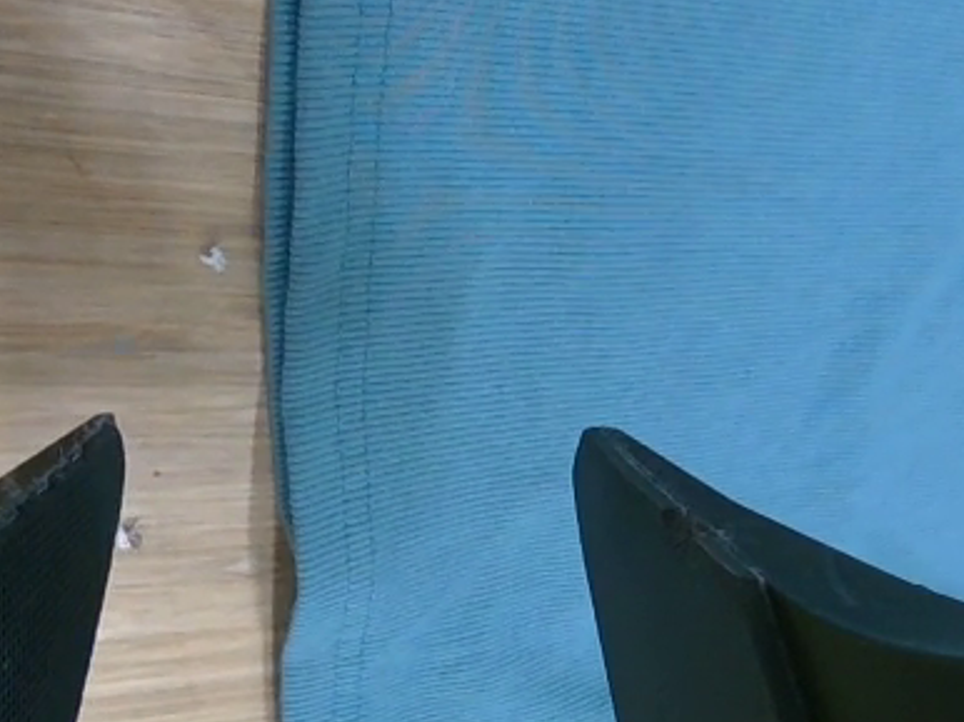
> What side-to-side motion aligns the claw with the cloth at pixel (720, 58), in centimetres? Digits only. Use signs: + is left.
-7.4
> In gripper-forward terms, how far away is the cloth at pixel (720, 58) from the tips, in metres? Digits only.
0.086
